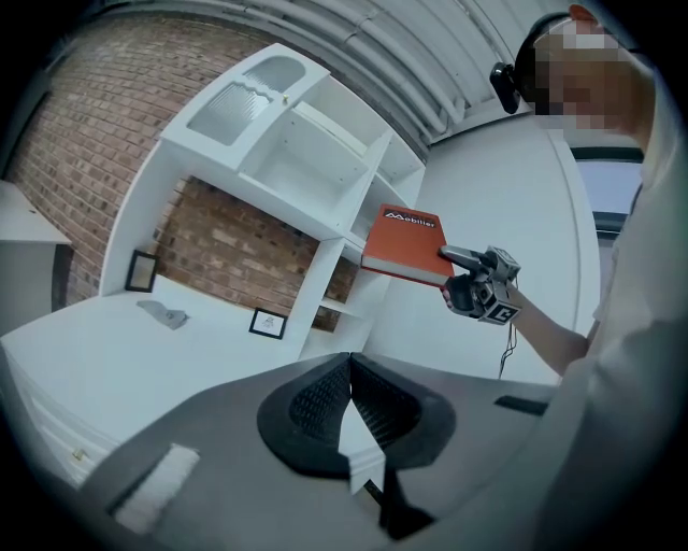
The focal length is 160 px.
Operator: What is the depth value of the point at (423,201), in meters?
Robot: 1.194
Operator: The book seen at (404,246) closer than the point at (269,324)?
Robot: Yes
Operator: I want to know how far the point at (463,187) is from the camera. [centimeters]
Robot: 93.4
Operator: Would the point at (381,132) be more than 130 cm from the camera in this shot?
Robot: No
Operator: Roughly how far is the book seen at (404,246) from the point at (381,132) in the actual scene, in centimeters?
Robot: 77.8
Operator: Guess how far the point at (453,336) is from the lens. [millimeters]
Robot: 713
